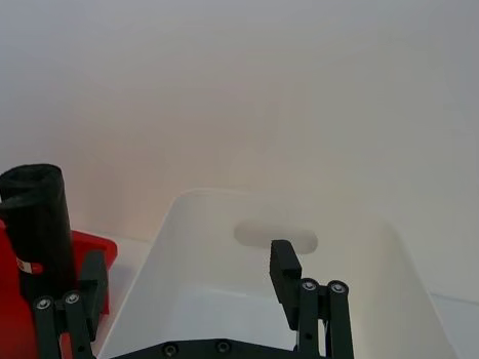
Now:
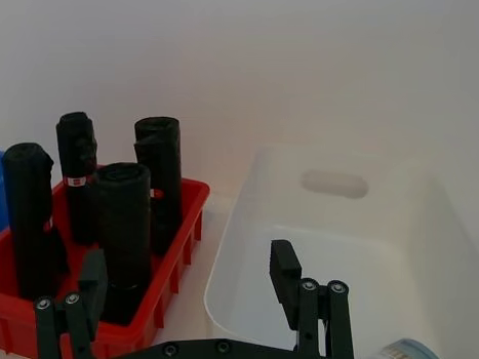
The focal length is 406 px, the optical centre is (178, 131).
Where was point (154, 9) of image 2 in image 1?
[48, 16]
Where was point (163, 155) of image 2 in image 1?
[37, 220]
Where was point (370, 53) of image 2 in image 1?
[316, 75]
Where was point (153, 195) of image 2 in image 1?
[28, 270]
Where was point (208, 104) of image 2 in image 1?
[122, 134]
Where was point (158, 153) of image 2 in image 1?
[29, 218]
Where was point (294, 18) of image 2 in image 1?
[222, 30]
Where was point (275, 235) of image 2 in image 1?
[203, 302]
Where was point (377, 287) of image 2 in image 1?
out of view
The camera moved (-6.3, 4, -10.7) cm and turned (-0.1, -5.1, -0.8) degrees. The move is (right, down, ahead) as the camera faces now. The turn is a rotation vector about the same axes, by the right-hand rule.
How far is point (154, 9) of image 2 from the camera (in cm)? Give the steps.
Same point in image 1: (48, 16)
Lens distortion: small
Corrected for the turn = (48, 16) rotated by (0.1, 5.1, 0.8) degrees = (88, 16)
Parallax in x = 88 - 154 = -66 px
Pixels from centre = 88 - 178 = -90 px
Depth = (focal length * move right - pixels from centre * move ahead) / parallax = (406 * (-6.3) - (-90) * (-10.7)) / (-66) = (-2557.8 - 963) / (-66) = -3520.8 / (-66) = 53.3 cm
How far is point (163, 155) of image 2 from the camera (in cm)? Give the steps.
Same point in image 1: (37, 220)
Lens distortion: small
Corrected for the turn = (37, 220) rotated by (0.1, 5.1, 0.8) degrees = (75, 215)
Parallax in x = 75 - 163 = -88 px
Pixels from centre = 75 - 178 = -103 px
Depth = (focal length * move right - pixels from centre * move ahead) / parallax = (406 * (-6.3) - (-103) * (-10.7)) / (-88) = (-2557.8 - 1102.1) / (-88) = -3659.9 / (-88) = 41.6 cm
